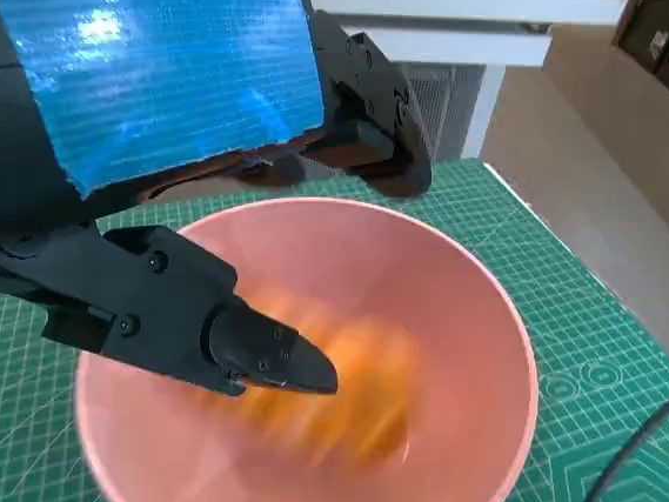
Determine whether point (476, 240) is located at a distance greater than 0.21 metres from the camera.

yes

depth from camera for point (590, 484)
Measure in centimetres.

26.0 centimetres

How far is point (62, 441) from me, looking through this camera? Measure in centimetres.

25.8 centimetres

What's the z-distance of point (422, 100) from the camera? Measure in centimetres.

129.9 centimetres

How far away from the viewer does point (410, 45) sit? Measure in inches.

35.3 inches

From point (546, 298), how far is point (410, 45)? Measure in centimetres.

68.5 centimetres

